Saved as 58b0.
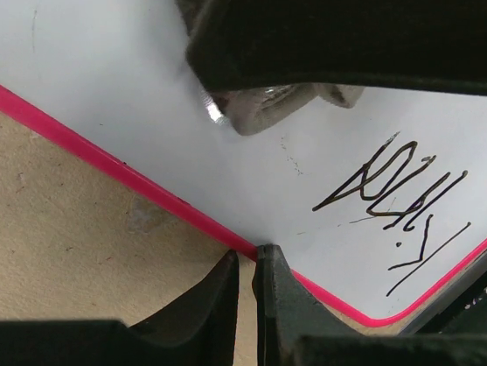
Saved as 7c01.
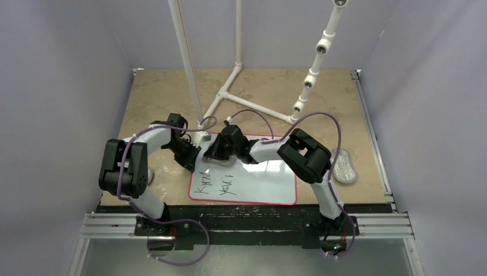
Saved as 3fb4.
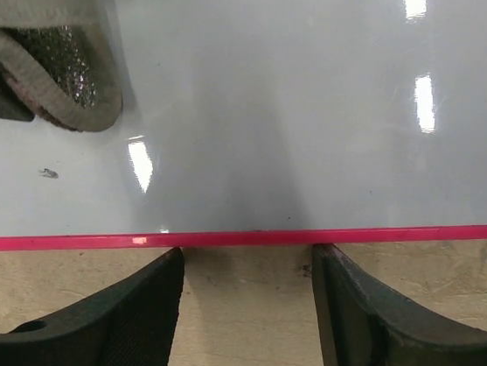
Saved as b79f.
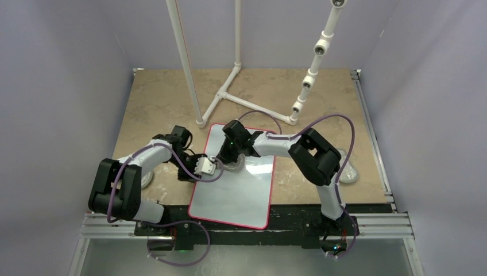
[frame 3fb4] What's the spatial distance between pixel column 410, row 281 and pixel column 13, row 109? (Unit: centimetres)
15.3 cm
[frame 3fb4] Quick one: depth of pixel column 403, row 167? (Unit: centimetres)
13.3 cm
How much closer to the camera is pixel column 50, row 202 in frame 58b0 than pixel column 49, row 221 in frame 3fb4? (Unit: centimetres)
3.4 cm
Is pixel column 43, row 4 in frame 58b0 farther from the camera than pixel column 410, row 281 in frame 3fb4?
No
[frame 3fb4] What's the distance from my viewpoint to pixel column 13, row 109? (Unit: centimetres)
11.1 cm
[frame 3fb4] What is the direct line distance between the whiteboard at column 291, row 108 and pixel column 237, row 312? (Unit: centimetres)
8.8 cm
